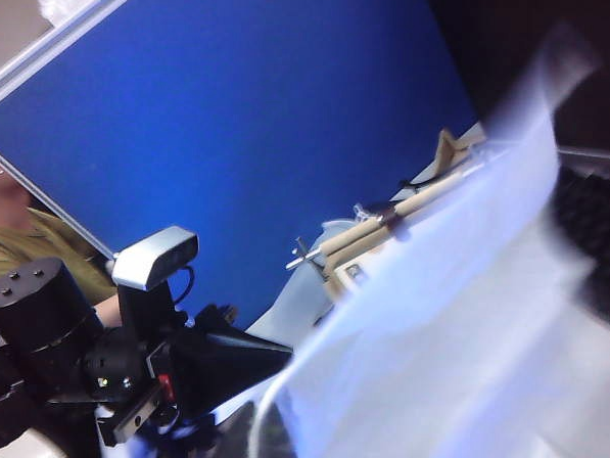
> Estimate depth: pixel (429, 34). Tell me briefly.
The camera is 654 millimetres from pixel (429, 34).
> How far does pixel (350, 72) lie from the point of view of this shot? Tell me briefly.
Somewhere near 630 millimetres.
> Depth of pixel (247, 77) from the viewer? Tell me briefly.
About 582 millimetres.
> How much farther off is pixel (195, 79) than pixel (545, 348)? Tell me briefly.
Estimated 121 millimetres.
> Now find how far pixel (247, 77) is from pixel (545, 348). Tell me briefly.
Around 446 millimetres.
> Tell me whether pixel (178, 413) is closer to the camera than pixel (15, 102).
yes
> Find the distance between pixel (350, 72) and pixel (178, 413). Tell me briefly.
approx 483 millimetres
